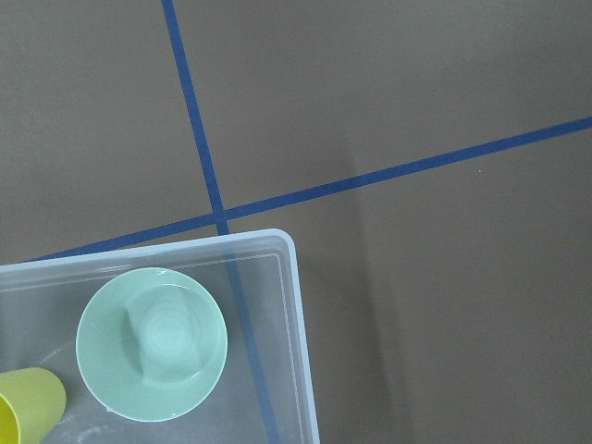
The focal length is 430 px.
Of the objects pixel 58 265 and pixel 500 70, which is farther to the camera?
pixel 500 70

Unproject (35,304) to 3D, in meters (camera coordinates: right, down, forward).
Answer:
(-0.234, 0.072, 0.386)

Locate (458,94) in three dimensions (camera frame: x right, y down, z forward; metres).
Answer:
(0.149, -0.119, 0.395)

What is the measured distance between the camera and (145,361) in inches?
15.01

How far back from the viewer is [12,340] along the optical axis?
384 mm

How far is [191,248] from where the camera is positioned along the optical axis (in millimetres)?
299

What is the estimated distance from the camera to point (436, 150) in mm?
391

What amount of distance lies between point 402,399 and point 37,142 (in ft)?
1.319

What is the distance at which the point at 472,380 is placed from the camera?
37.6 cm

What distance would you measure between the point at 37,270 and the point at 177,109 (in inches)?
7.12

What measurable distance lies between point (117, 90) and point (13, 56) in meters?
0.106

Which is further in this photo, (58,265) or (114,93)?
(114,93)

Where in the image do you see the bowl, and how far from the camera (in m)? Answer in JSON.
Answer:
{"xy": [153, 341], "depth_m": 0.382}

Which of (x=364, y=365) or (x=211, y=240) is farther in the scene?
(x=364, y=365)

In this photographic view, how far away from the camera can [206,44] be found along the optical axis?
399 millimetres

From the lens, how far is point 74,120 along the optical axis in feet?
1.298

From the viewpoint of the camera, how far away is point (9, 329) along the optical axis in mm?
385

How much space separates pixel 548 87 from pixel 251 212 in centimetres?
29.6

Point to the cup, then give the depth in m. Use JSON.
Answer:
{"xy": [29, 406], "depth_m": 0.318}
